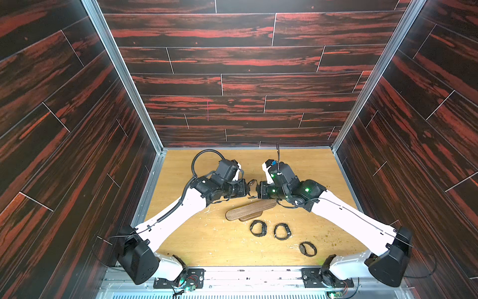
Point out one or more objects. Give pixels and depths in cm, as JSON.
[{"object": "black watch with strap", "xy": [289, 233], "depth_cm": 83.8}, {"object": "thin black band watch", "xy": [302, 249], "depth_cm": 80.8}, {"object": "chunky black watch", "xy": [264, 231], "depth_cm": 84.0}]
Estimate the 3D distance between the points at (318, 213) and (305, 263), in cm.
42.0
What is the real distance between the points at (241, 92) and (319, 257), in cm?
85.9
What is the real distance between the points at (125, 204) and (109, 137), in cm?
33.5
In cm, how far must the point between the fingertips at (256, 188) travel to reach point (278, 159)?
16.4
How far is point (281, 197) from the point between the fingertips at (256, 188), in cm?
17.5
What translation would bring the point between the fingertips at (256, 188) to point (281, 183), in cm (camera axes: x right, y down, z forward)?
5.6, -4.0, -19.5
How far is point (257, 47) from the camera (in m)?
0.78
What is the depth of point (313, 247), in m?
0.83
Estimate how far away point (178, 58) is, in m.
0.82
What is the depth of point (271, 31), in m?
0.73
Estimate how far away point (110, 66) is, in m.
0.80
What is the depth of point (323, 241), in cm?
85.2
